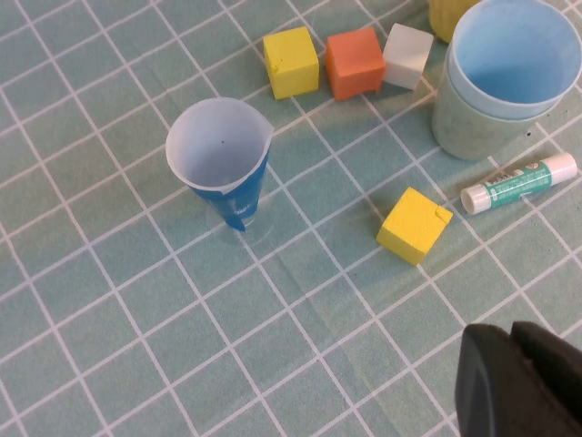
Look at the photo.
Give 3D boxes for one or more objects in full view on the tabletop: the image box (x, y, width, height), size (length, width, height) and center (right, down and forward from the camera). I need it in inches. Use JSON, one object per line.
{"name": "yellow cube", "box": [376, 188, 77, 77], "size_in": [1.5, 1.4, 1.4], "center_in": [3.3, 0.3, 15.3]}
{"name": "glue stick", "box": [460, 153, 117, 61], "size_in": [3.4, 0.8, 0.7], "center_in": [6.5, -0.9, 16.0]}
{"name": "orange cube", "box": [326, 27, 60, 73], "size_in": [1.6, 1.5, 1.5], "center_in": [1.8, -4.5, 16.9]}
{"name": "yellow cube", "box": [264, 26, 55, 73], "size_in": [1.5, 1.5, 1.5], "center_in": [0.0, -4.6, 16.9]}
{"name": "white cube", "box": [383, 24, 51, 66], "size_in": [1.5, 1.3, 1.1], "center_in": [3.5, -4.8, 17.1]}

